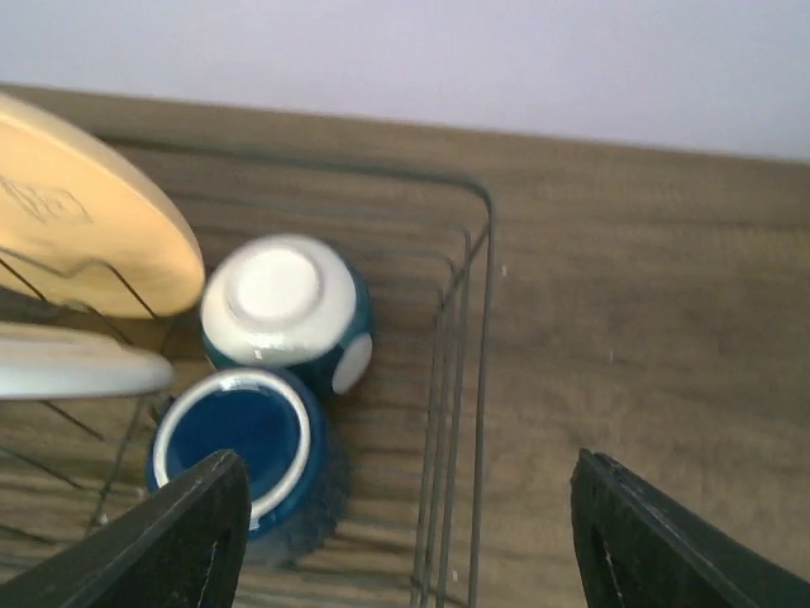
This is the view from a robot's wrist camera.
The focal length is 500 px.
Hit the pale plate located at (77, 205) from its right side, as seen in the image: would it move toward the picture's middle?
=> no
If someone wants the gripper to touch the mug located at (285, 304), which way, left or right, should they move it in the camera's view?
=> left
